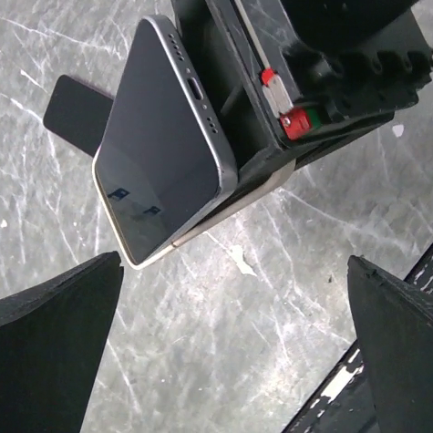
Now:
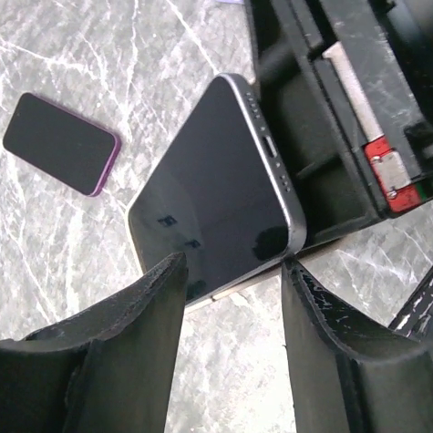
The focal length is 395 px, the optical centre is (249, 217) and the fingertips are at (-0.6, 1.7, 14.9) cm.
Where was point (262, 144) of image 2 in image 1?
[188, 87]
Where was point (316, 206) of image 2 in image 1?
[243, 145]
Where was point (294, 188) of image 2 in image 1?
[223, 129]
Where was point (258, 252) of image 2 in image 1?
[200, 196]
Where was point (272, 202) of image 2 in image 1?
[204, 147]
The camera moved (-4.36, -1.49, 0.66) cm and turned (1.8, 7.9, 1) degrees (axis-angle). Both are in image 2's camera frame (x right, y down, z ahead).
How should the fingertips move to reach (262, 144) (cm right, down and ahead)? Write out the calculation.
In image 1: (188, 87)
Lens distortion: small
Without the rotation = (188, 87) rotated by (-1.8, -7.9, -1) degrees = (129, 98)
Shift in x = 129 - 262 = -133 px
Pixels from centre = 129 - 249 = -120 px
Depth = (focal length * move right - pixels from centre * move ahead) / shift = (395 * (-4.36) - (-120) * 0.66) / (-133) = (-1722.2 - (-79.2)) / (-133) = -1643 / (-133) = 12.4 cm
Right of the camera = (x - centre x) * depth / focal length = (262 - 249) * 12.4 / 395 = 0.4 cm
Down from the camera = (y - centre y) * depth / focal length = (144 - 217) * 12.4 / 395 = -2.3 cm
From the fingertips = (right, down, depth) - fingertips = (0.4, -2.3, 12.4) - (-0.6, 1.7, 14.9) = (1.0, -4.0, -2.5) cm
If I closed now, would that point be between the fingertips? no
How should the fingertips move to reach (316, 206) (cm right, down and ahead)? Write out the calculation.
In image 1: (243, 145)
Lens distortion: small
Without the rotation = (243, 145) rotated by (-1.8, -7.9, -1) degrees = (187, 158)
Shift in x = 187 - 316 = -129 px
Pixels from centre = 187 - 249 = -62 px
Depth = (focal length * move right - pixels from centre * move ahead) / shift = (395 * (-4.36) - (-62) * 0.66) / (-129) = (-1722.2 - (-40.92)) / (-129) = -1681.28 / (-129) = 13.0 cm
Right of the camera = (x - centre x) * depth / focal length = (316 - 249) * 13.0 / 395 = 2.2 cm
Down from the camera = (y - centre y) * depth / focal length = (206 - 217) * 13.0 / 395 = -0.4 cm
From the fingertips = (right, down, depth) - fingertips = (2.2, -0.4, 13.0) - (-0.6, 1.7, 14.9) = (2.8, -2.1, -1.9) cm
If I closed now, would that point be between the fingertips? no
